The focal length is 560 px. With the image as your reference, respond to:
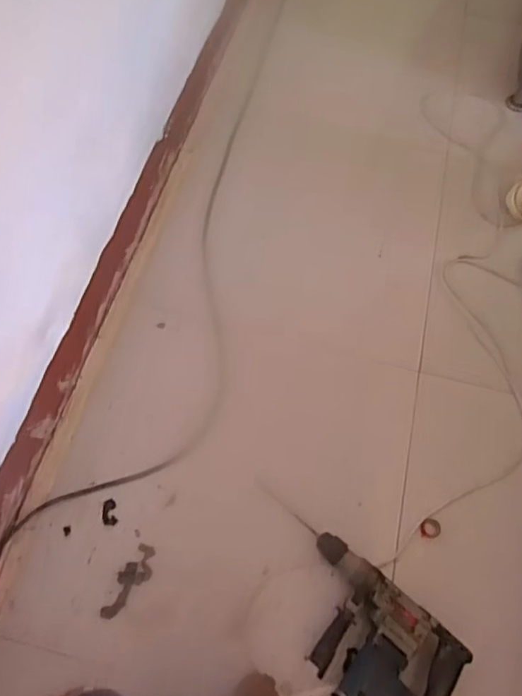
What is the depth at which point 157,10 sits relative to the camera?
126.7cm

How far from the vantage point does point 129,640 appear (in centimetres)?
118.8

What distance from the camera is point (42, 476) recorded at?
1315 millimetres

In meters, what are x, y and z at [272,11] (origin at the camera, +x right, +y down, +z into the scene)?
(0.038, -1.166, 1.831)

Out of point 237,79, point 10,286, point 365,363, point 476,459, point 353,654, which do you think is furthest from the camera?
point 237,79

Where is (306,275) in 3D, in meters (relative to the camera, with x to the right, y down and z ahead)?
(0.127, -0.206, 1.555)

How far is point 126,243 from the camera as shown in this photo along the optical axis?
1.489 metres

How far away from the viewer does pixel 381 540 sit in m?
1.258

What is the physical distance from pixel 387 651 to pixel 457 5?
207.3 cm

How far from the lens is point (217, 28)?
5.957 feet

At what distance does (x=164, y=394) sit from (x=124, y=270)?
35.9 centimetres

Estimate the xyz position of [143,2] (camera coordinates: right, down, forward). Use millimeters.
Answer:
(-264, -775, 1193)

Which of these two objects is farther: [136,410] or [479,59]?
[479,59]

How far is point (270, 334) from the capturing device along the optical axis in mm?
1477

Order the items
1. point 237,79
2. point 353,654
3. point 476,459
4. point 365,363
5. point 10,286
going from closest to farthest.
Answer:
point 10,286
point 353,654
point 476,459
point 365,363
point 237,79

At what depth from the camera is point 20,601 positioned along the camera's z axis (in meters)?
1.208

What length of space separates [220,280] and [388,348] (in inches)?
18.94

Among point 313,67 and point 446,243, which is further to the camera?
point 313,67

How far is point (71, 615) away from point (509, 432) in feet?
3.400

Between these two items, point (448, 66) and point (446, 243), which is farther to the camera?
point (448, 66)

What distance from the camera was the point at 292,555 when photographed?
125.2 cm

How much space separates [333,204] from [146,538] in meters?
1.103

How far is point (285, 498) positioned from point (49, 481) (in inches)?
20.88
